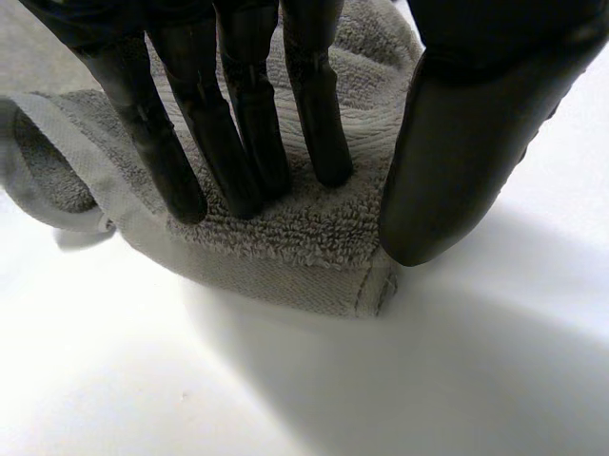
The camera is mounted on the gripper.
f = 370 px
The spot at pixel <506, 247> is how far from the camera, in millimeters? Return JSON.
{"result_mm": 125}
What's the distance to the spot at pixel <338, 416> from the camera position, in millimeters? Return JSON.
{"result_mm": 106}
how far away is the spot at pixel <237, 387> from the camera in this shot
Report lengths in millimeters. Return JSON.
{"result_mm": 123}
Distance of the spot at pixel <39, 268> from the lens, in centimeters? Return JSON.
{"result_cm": 25.1}
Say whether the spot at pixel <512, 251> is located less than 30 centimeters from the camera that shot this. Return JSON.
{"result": true}
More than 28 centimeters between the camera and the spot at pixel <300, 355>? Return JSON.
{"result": false}
